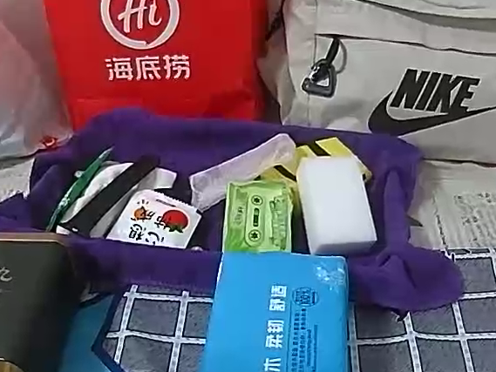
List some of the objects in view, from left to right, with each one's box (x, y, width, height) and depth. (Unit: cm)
- green tissue packet: [222, 180, 71, 73], 42.6 cm
- white sponge: [297, 156, 80, 99], 42.8 cm

